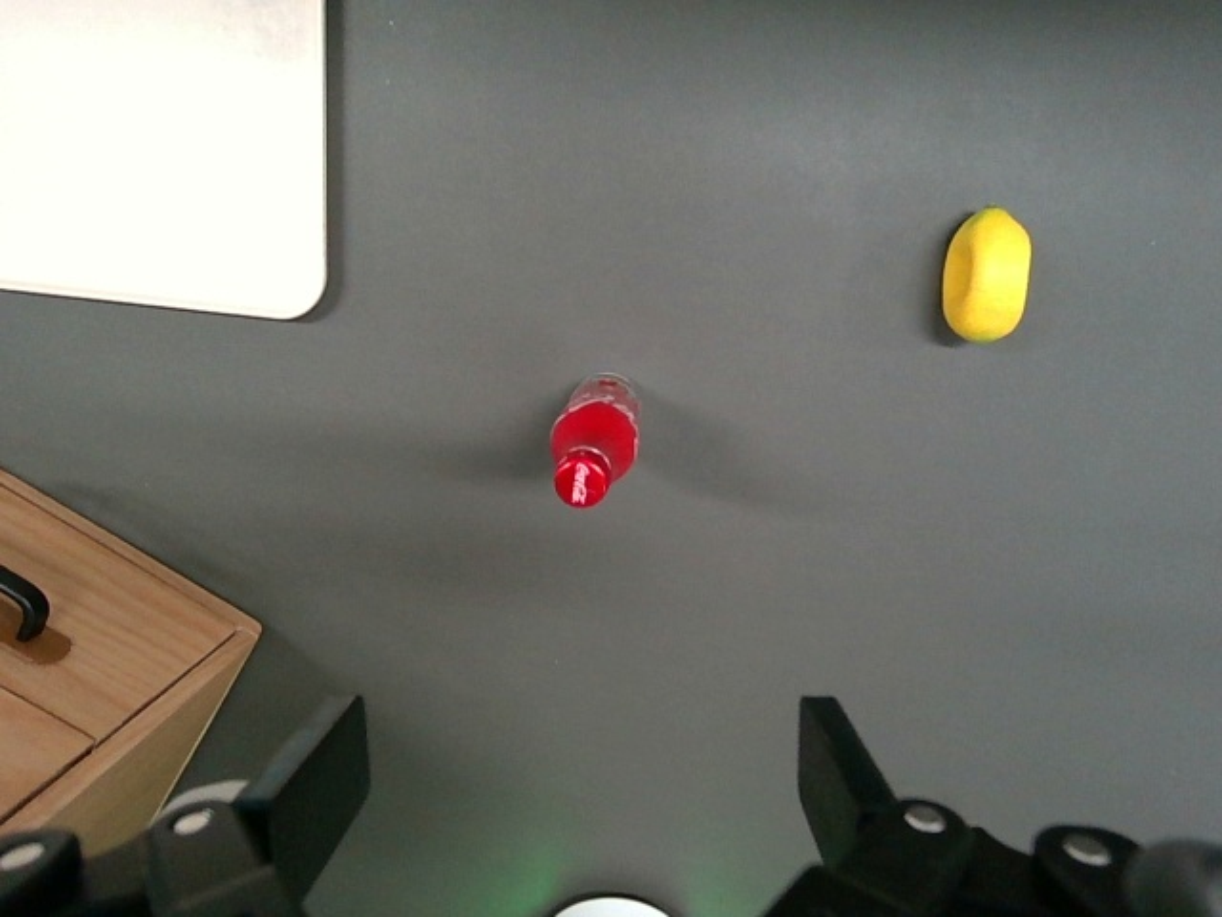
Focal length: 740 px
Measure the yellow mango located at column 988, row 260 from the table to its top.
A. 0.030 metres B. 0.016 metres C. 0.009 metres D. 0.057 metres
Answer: D.
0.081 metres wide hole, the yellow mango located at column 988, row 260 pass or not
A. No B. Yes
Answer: B.
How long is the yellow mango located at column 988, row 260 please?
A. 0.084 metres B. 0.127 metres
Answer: A.
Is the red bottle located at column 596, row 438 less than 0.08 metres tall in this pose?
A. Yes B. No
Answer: B.
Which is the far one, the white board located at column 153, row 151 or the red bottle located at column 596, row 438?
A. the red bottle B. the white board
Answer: B.
